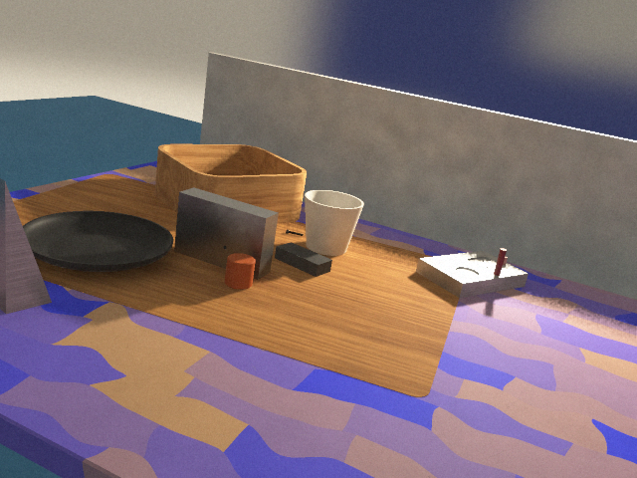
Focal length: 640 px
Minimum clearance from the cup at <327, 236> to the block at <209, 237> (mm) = 104
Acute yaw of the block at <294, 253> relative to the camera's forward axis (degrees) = 55
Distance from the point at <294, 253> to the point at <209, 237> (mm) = 122
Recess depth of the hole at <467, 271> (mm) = 3
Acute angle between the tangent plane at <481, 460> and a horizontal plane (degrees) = 0
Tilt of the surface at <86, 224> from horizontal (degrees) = 29
